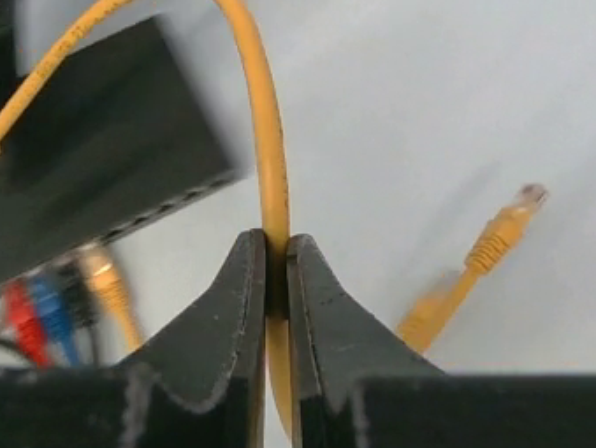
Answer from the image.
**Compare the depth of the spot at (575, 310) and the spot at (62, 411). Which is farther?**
The spot at (575, 310), by depth.

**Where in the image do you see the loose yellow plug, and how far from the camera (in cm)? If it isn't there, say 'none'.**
(505, 227), 35 centimetres

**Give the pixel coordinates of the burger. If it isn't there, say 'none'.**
none

